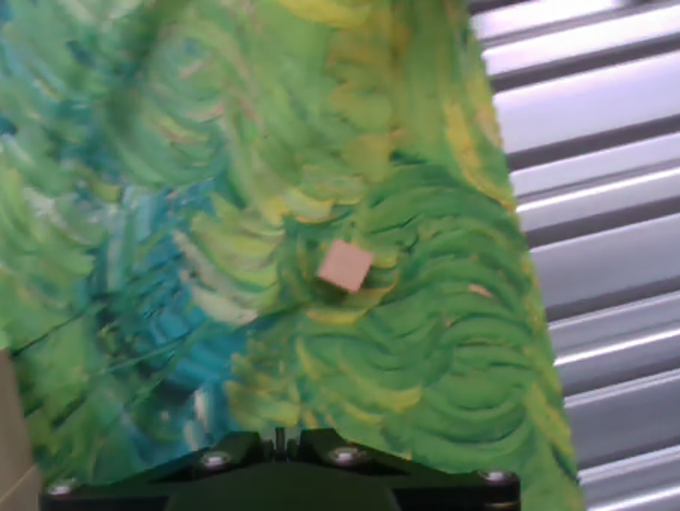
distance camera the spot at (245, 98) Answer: 33.5 centimeters.
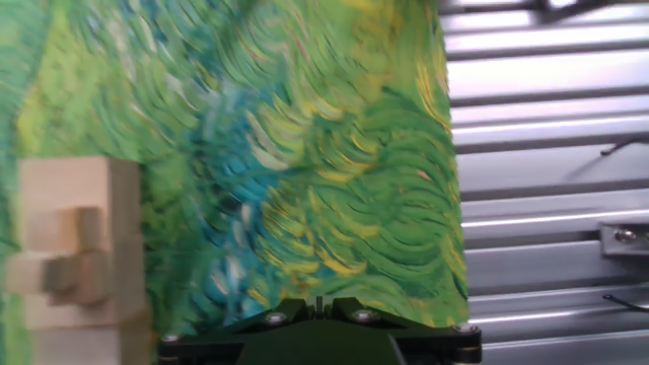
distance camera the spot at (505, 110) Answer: 39.3 centimeters.
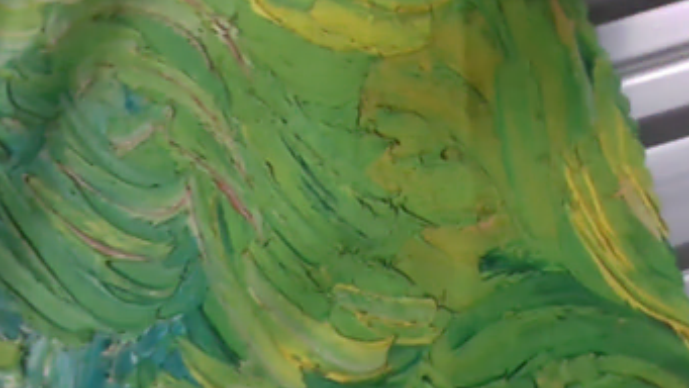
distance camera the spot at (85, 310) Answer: 27.4 centimeters.
